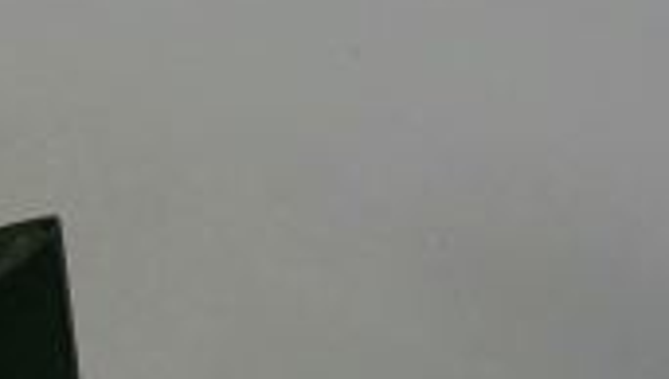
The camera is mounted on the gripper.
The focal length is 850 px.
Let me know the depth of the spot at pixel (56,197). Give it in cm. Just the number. 21.9
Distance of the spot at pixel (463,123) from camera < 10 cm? No
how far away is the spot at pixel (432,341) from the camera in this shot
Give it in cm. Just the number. 17.9
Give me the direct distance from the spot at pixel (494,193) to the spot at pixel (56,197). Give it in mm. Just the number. 111
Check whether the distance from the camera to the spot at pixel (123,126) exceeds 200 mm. Yes
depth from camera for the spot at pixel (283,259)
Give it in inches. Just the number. 7.8
